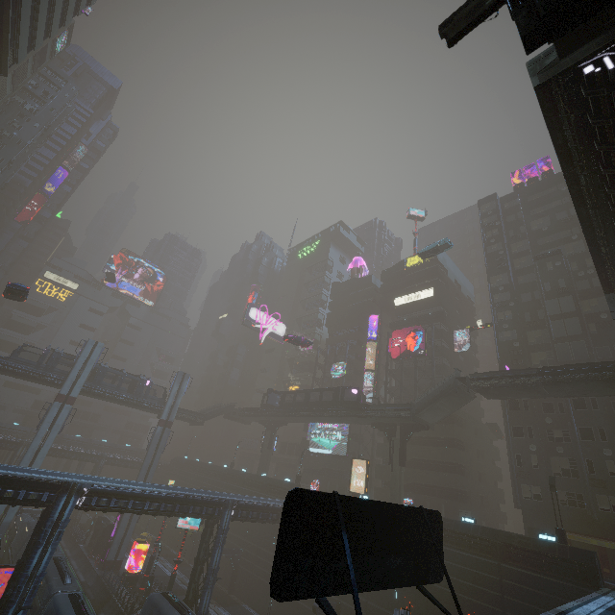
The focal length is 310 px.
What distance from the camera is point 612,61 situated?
1010 cm

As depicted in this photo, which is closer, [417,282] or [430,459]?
[430,459]

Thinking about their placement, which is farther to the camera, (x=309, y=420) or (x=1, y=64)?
(x=309, y=420)

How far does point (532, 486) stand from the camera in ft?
106

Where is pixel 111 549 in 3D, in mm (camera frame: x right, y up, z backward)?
(-26153, -32322, -41125)

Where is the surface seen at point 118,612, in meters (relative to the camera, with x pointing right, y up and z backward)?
(-19.54, -31.58, -31.83)

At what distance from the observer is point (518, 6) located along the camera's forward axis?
7727mm

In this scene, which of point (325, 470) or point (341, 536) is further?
point (325, 470)

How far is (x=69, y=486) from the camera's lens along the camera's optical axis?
22453 mm

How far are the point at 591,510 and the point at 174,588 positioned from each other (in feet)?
157

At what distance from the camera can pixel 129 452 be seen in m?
79.8

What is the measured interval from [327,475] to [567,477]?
111ft

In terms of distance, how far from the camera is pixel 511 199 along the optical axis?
167 ft

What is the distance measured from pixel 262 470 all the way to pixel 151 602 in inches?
1111

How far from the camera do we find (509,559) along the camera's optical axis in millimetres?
24188

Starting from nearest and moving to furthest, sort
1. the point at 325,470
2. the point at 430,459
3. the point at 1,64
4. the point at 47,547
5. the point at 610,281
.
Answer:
the point at 610,281 → the point at 47,547 → the point at 1,64 → the point at 430,459 → the point at 325,470

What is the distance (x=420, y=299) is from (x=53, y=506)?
51924 millimetres

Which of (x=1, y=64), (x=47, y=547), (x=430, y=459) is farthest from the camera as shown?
(x=430, y=459)

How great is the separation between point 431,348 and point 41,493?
4558 centimetres

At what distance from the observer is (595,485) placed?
94.4 ft

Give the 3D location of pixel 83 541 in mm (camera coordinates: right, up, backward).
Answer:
(-35048, -36549, -48031)

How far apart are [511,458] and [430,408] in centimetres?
1037

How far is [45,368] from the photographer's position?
41.7 metres
